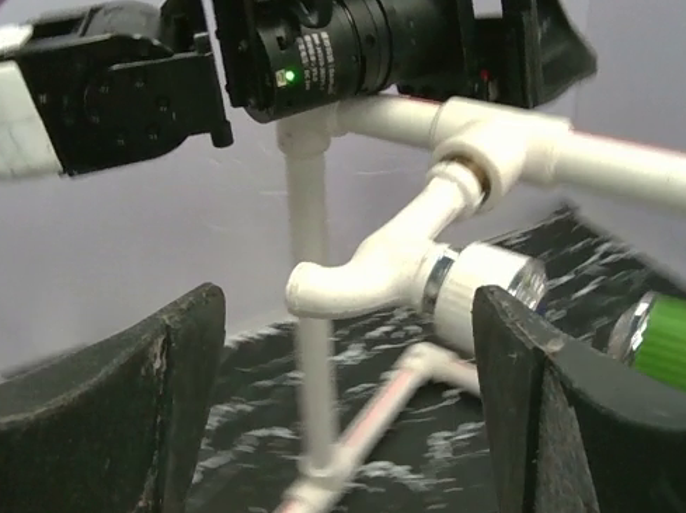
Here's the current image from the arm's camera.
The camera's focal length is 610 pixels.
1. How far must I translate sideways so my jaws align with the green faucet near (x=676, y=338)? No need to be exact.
Should be 4 inches right.
